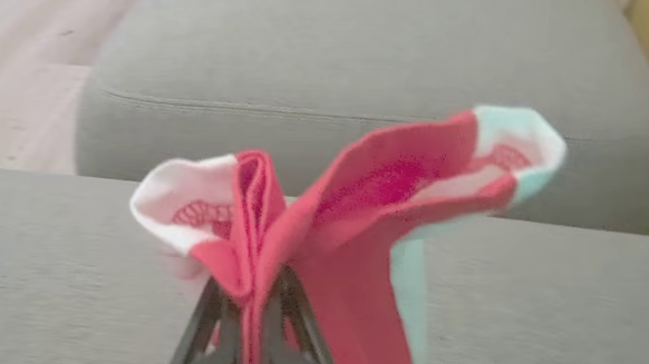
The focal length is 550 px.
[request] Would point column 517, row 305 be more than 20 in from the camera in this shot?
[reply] No
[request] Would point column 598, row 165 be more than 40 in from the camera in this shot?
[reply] No
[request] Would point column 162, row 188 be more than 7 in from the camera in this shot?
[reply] No
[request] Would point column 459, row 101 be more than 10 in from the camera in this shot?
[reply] Yes
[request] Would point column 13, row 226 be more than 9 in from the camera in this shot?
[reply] Yes
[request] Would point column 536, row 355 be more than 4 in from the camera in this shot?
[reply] Yes
